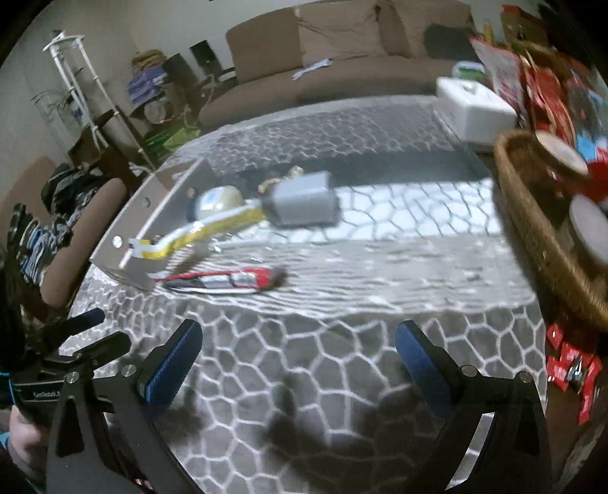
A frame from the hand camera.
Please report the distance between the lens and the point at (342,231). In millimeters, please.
267 millimeters

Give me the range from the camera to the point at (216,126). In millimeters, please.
1131 millimeters

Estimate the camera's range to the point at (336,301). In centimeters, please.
21.7 centimeters

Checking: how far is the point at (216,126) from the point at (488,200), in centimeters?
132.4 centimeters

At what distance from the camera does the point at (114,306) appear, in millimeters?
312 millimeters

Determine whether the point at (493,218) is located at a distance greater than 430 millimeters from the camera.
No

